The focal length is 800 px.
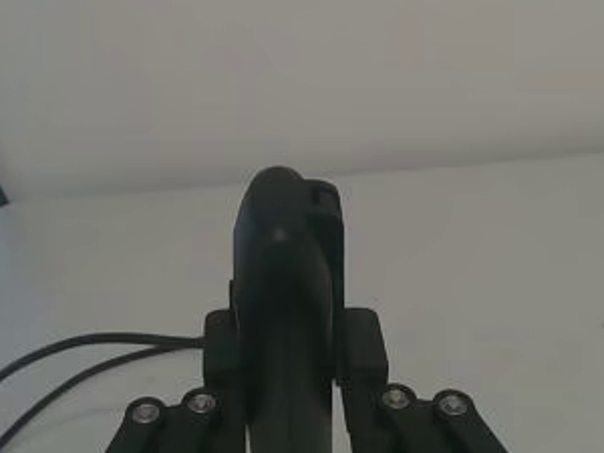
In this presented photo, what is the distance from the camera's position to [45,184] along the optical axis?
2.441 ft

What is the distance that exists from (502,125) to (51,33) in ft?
1.193

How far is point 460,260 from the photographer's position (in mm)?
466

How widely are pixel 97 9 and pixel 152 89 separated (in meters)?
0.076

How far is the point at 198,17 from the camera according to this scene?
1.885 ft

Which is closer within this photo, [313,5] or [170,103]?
[313,5]

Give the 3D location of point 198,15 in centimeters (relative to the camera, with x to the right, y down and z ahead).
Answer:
(-7.7, -15.6, 57.3)

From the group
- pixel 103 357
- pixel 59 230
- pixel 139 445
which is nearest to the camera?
pixel 139 445

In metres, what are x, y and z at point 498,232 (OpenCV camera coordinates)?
(0.115, 0.003, 0.478)

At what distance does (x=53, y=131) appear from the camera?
0.700 m

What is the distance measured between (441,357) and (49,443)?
218 mm

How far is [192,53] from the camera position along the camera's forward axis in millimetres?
596

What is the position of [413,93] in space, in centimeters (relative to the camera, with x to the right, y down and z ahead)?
(7.7, -9.3, 55.4)

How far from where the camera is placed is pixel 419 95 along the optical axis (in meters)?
0.552

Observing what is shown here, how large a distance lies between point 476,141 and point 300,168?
14.0 cm

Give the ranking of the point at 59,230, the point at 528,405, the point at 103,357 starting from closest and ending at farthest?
the point at 528,405 → the point at 103,357 → the point at 59,230

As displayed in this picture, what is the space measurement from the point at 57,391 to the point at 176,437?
0.360 m

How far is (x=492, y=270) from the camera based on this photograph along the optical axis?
0.448m

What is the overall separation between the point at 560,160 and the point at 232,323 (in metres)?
0.409

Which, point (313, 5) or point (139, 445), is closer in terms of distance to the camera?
point (139, 445)

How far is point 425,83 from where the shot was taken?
1.790ft

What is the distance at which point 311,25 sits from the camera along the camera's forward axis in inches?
21.55

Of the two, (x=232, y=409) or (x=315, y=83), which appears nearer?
(x=232, y=409)
